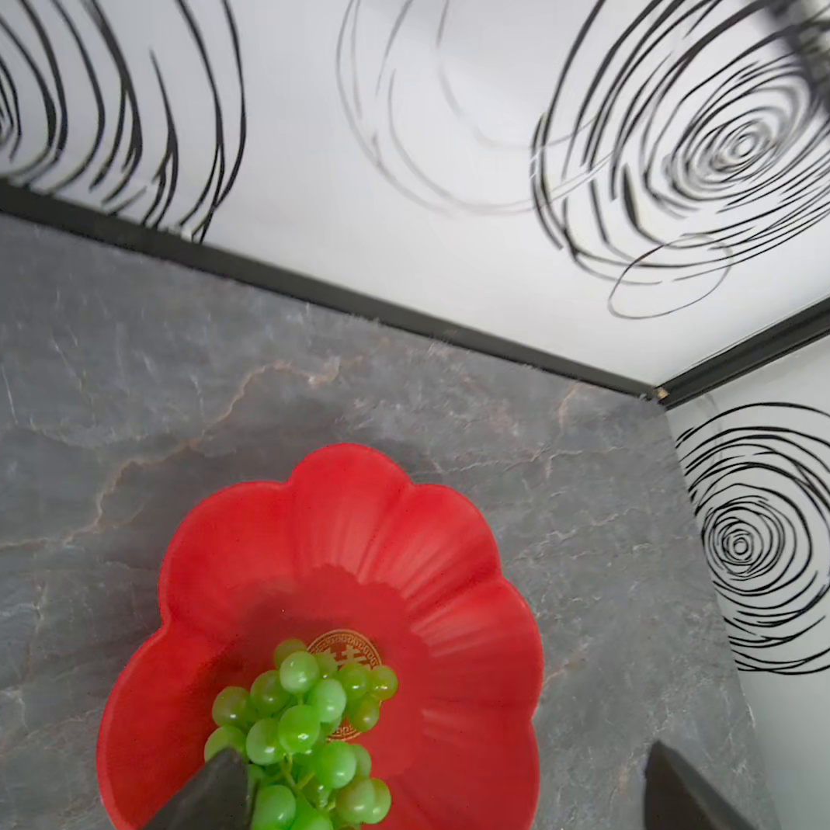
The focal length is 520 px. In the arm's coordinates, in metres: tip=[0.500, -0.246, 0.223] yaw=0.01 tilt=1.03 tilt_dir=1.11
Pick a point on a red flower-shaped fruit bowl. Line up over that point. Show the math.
Red flower-shaped fruit bowl: pixel (342, 548)
Going straight down, the gripper lands at: (183, 741)
Error right in the image ≈ 0.082 m
Error up in the image ≈ 0.102 m
Image right, in the arm's axes = (cos(yaw), sin(yaw)) = (cos(0.01), sin(0.01)) = (1.000, 0.010)
Image up, in the arm's axes = (-sin(yaw), cos(yaw)) = (-0.010, 1.000)
Move = error right · image right + error up · image up = 0.082 · (1.000, 0.010) + 0.102 · (-0.010, 1.000) = (0.081, 0.103) m
New position = tip + move = (0.500, -0.246) + (0.081, 0.103) = (0.581, -0.143) m
Length of the move = √(0.081² + 0.103²) = 0.131 m
Already lined up (within 0.02 m)? 0.131 ≥ 0.02, so no
